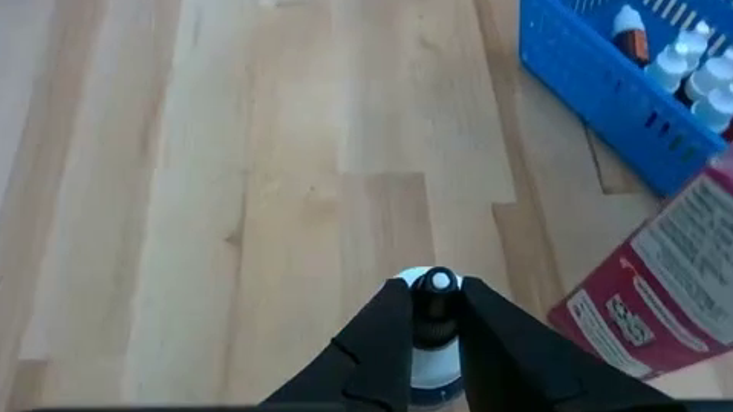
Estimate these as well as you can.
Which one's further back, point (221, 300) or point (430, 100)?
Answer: point (430, 100)
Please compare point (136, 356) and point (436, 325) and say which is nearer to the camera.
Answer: point (436, 325)
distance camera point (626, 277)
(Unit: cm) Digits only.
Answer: 15.4
